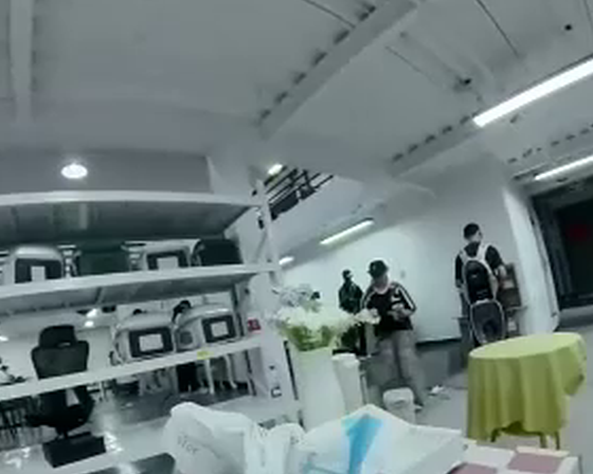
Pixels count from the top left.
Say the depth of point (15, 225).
The depth is 1380 mm.
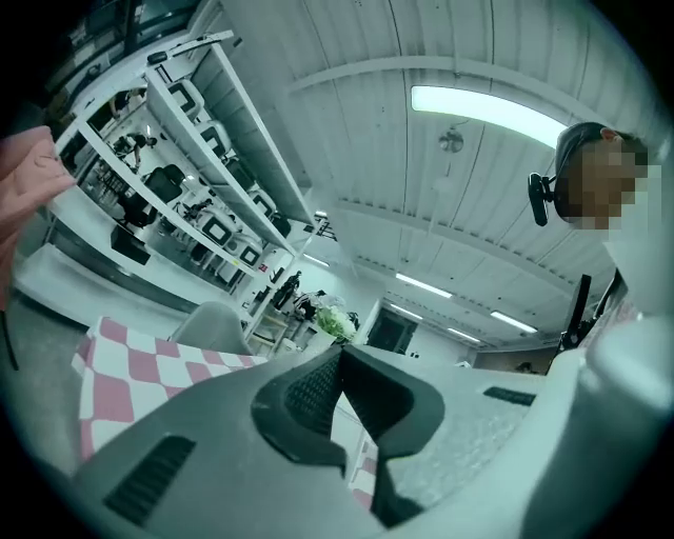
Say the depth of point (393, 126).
The depth is 1364 mm.
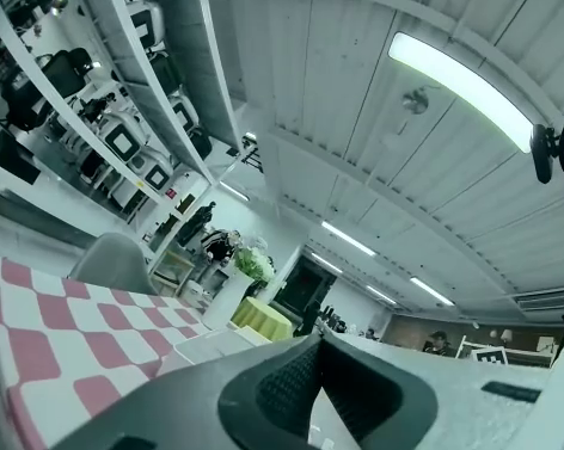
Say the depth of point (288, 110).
The depth is 2446 mm.
